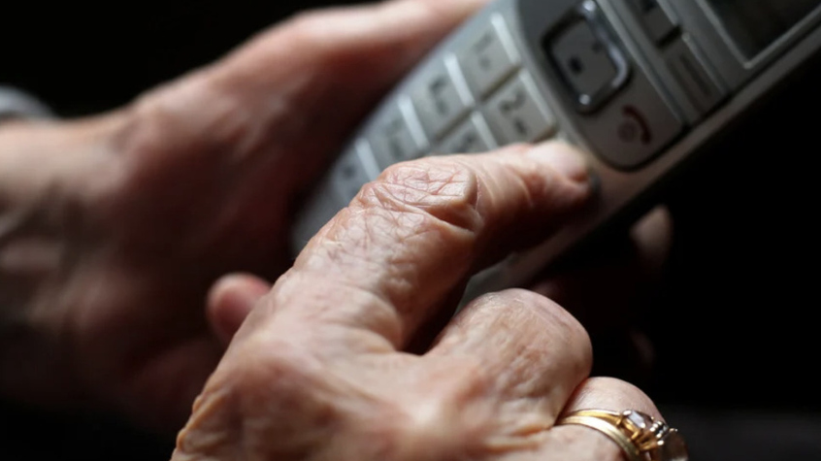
Question: Give the range difference of the surface at (111, 312) relative to the surface at (392, 138).
Answer: 4.7 cm.

Question: In this picture, how far from the camera is the phone button at (587, 57)?
Answer: 25.7 cm.

Question: Range to the surface at (303, 54)?
Answer: 32.4 cm.

Question: How far is the surface at (610, 201) from where the picture was taken?
Answer: 25.1 cm.

Question: Checking: how far is the surface at (610, 201) from the phone button at (587, 57)?
Answer: 2.9 cm.

